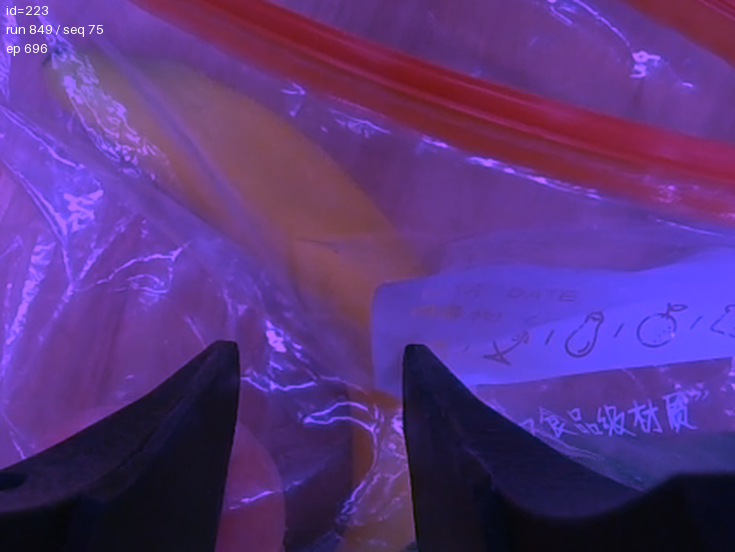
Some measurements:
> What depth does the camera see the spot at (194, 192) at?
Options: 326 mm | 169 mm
169 mm
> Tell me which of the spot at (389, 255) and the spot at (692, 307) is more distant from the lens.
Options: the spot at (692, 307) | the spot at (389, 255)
the spot at (389, 255)
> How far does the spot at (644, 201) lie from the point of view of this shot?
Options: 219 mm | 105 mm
219 mm
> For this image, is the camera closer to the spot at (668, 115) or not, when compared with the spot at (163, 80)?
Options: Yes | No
No
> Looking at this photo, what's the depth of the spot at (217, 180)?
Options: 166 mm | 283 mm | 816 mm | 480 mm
166 mm
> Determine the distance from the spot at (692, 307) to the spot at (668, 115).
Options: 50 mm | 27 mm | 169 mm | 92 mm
92 mm
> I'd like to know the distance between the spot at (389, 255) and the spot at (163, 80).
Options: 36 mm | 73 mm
73 mm
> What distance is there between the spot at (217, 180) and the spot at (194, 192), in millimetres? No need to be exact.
7 mm
